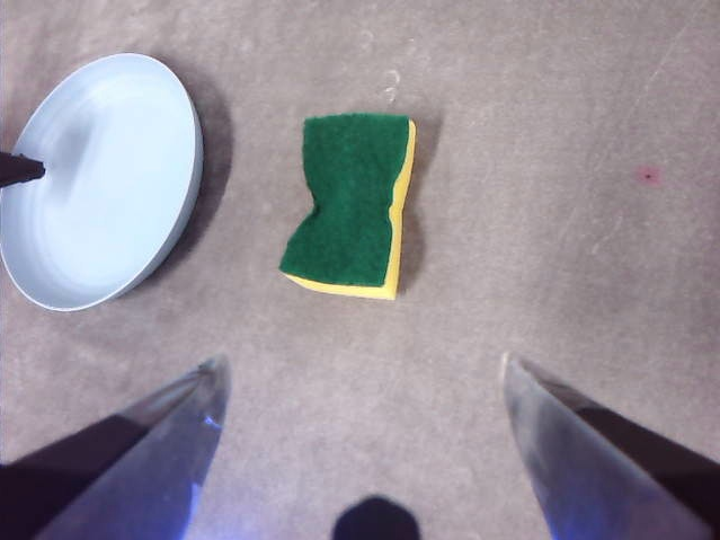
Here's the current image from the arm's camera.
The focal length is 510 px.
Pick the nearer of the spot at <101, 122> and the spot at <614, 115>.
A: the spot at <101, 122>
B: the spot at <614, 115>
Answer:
B
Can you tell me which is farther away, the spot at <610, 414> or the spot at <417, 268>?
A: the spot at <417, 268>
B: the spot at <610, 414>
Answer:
A
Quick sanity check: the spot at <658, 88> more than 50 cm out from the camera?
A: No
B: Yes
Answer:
A
